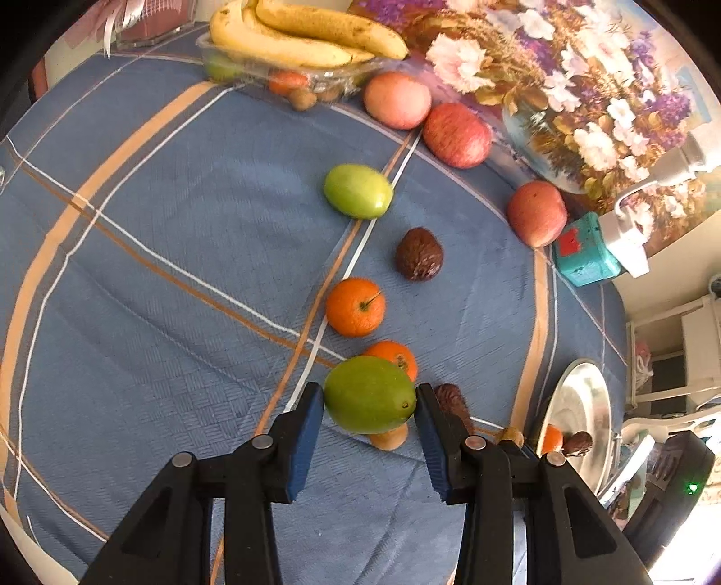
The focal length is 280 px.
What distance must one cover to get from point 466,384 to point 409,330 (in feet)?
0.215

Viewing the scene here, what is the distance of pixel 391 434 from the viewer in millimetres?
152

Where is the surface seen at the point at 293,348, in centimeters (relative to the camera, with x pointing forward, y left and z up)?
(16.0, 4.3, -2.0)

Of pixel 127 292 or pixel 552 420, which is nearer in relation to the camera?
pixel 127 292

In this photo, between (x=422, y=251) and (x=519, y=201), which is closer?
(x=422, y=251)

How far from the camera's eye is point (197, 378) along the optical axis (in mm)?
134

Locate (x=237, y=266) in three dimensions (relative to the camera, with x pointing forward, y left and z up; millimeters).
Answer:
(157, 79, 31)

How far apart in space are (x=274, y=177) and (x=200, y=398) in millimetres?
159

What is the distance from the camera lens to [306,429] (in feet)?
0.277

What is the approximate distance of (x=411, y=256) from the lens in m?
0.185

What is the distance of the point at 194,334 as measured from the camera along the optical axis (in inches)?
5.46

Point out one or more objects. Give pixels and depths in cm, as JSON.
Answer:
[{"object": "blue checked cloth", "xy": [180, 270], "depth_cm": 14.2}, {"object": "dark fruit", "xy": [419, 254], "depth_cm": 18.4}, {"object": "green fruit", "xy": [370, 394], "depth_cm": 10.3}]

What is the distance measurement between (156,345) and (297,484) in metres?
0.123

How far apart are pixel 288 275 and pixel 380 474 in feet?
0.471

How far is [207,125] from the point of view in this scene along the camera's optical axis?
16.6 cm

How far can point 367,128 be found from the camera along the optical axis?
22.7cm

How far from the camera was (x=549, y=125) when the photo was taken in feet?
0.710

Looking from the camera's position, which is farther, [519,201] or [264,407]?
[519,201]
